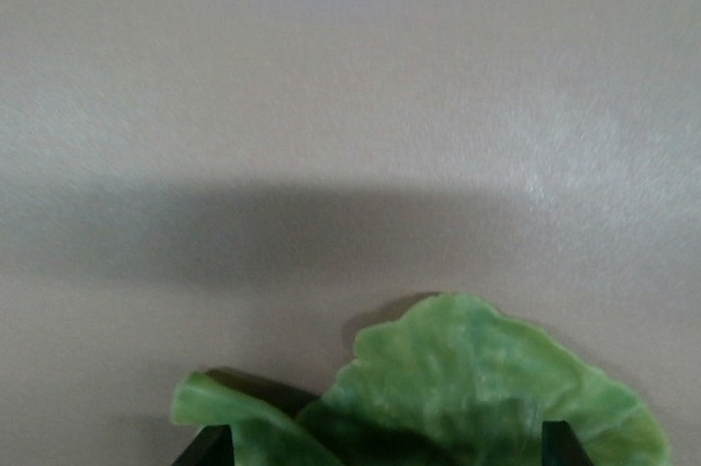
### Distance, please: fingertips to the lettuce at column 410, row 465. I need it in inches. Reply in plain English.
The gap between the jaw tips and the lettuce at column 410, row 465 is about 0.5 inches.

